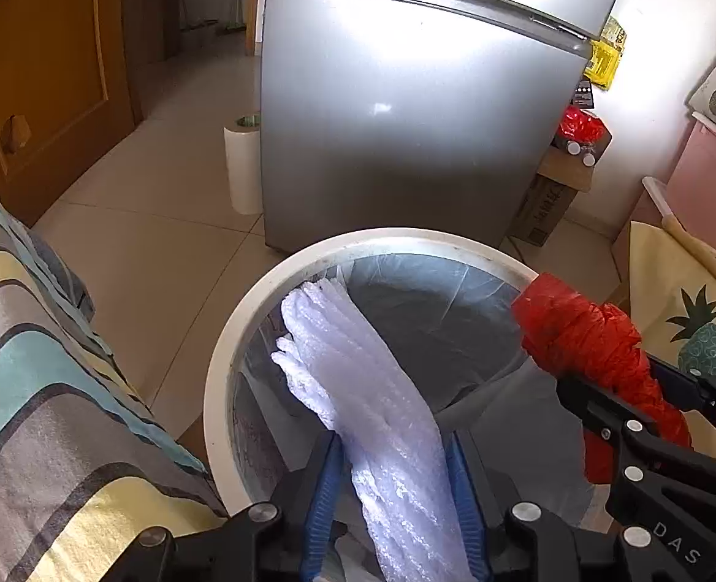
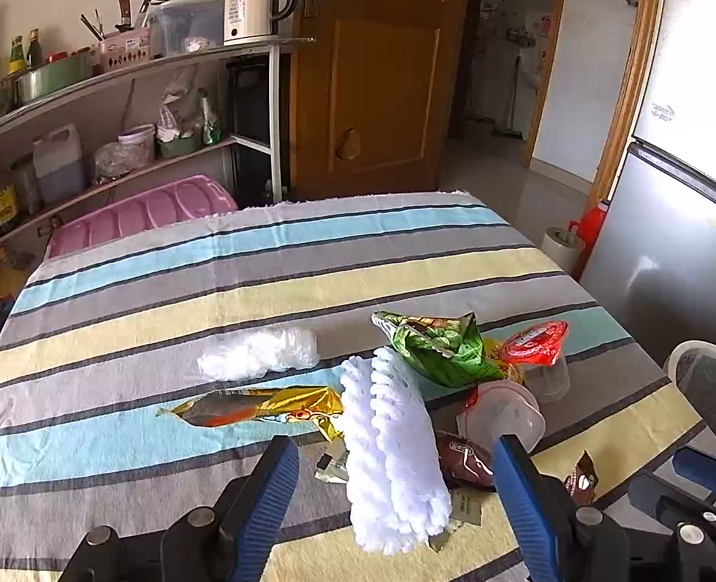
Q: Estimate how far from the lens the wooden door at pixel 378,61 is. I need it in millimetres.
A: 1190 mm
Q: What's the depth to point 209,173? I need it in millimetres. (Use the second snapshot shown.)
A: 1229 mm
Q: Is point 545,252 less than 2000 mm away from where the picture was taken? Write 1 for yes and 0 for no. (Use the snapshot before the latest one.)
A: 1
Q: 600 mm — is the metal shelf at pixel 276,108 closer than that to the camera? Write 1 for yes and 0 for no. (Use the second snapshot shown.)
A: 0
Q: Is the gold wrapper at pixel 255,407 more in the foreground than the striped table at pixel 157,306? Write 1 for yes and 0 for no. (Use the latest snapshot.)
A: 1
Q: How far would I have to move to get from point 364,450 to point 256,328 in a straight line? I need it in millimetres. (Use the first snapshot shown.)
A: 122 mm
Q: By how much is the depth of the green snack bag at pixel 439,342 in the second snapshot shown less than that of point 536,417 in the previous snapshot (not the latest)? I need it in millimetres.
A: 70 mm
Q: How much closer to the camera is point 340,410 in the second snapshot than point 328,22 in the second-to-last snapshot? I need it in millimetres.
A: 262 mm
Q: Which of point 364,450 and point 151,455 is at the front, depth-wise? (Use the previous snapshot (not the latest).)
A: point 364,450
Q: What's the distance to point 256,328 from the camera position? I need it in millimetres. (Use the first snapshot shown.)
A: 208 mm
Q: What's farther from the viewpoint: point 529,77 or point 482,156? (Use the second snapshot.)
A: point 529,77
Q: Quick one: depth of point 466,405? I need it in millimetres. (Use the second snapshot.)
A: 195 mm
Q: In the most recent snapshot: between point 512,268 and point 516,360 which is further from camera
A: point 512,268
